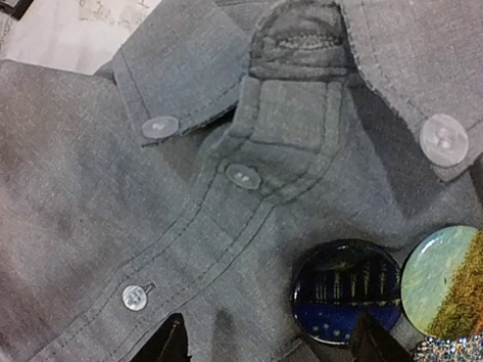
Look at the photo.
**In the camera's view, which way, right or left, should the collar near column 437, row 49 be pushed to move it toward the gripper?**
left

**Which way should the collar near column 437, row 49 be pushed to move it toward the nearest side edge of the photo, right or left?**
right

